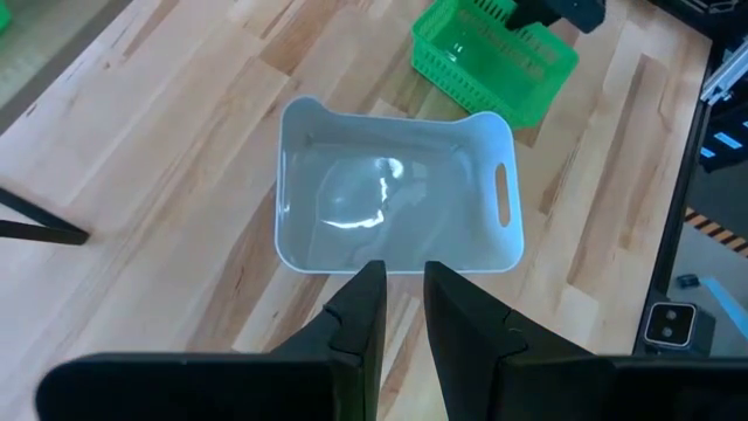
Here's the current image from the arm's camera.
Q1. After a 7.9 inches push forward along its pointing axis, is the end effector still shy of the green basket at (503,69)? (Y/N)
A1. Y

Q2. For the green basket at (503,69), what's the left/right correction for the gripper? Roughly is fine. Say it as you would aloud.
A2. right: five inches

